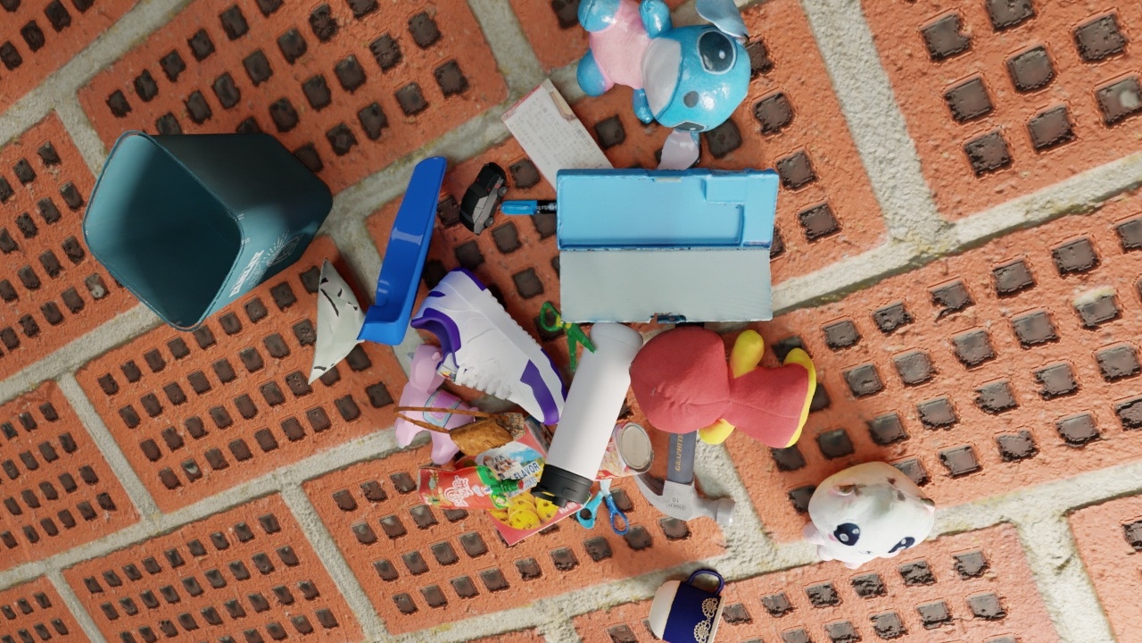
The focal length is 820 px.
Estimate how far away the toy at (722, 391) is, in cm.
94.9
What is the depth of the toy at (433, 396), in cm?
113.6
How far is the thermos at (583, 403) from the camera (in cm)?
101.3
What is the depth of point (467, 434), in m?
1.007
